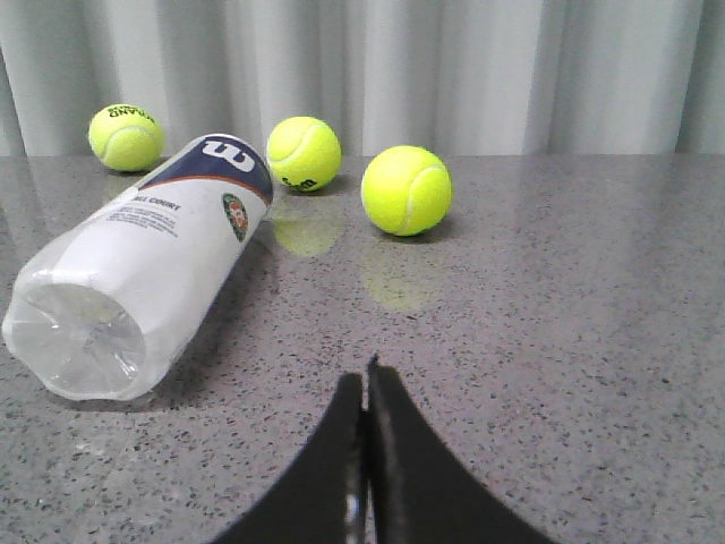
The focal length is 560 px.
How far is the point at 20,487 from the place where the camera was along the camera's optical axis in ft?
0.672

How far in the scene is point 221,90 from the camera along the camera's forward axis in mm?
642

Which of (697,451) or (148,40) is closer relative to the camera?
(697,451)

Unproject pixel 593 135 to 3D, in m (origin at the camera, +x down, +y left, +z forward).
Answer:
(-0.143, -0.271, 0.651)

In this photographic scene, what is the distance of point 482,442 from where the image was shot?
224 mm

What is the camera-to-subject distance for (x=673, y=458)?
21.8cm

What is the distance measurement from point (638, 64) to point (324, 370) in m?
0.533

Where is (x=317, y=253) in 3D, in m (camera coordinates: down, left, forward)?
(-0.004, 0.029, 0.394)

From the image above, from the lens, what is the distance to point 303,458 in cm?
8.1

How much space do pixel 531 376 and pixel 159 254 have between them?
18.0 centimetres

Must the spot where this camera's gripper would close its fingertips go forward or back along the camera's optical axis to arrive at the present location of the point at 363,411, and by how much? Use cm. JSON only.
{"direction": "back", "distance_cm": 2.2}

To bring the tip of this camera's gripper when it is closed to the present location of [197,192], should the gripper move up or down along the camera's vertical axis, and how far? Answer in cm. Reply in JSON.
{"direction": "up", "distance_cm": 6.8}

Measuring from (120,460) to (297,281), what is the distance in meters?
0.159

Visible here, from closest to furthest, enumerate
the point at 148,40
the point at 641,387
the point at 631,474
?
the point at 631,474 < the point at 641,387 < the point at 148,40

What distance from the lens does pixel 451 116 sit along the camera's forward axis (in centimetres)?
64.4

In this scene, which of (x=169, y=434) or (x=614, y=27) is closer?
(x=169, y=434)

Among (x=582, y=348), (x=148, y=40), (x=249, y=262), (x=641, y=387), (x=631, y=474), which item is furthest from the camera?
(x=148, y=40)

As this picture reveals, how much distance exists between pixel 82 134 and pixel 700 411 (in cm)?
64.7

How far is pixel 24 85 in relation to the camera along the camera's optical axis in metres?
0.603

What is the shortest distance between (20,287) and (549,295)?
275mm

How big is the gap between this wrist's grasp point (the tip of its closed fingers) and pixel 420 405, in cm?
13.5

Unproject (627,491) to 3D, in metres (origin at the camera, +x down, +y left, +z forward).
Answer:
(0.084, -0.097, 0.204)

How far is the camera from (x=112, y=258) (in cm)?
22.8

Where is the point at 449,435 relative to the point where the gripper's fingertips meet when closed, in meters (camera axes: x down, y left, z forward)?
(0.040, -0.034, 0.111)

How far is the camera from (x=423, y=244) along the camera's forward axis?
408 mm

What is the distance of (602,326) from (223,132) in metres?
0.498

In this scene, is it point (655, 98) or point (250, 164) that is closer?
point (250, 164)
